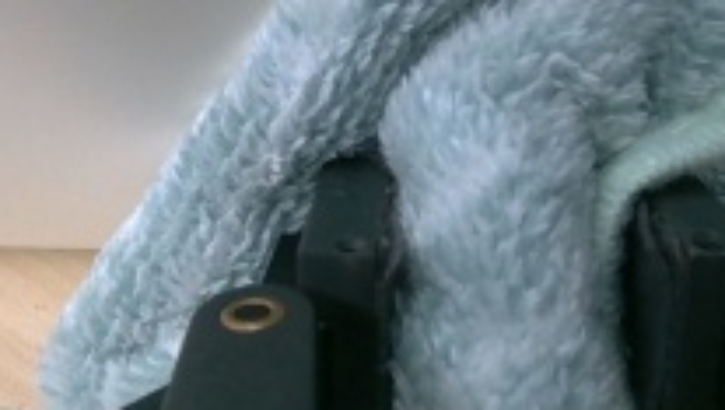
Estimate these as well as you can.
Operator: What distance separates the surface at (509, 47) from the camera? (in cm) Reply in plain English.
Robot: I'd estimate 8 cm.
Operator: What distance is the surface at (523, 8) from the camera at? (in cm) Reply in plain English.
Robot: It's roughly 8 cm from the lens.
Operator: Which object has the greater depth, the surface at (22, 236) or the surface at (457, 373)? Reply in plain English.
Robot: It would be the surface at (22, 236).
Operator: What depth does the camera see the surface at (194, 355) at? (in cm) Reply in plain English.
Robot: 7 cm or so.
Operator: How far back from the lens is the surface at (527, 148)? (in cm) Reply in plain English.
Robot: The depth is 8 cm.
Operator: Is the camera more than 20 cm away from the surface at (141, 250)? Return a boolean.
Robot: false
